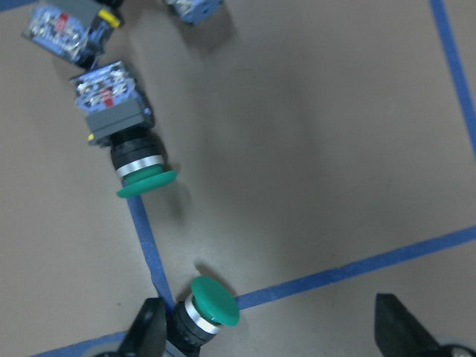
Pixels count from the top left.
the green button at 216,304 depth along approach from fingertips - 4.3 centimetres
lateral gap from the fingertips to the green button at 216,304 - Left: 2.7 centimetres
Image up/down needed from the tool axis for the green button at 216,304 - Down
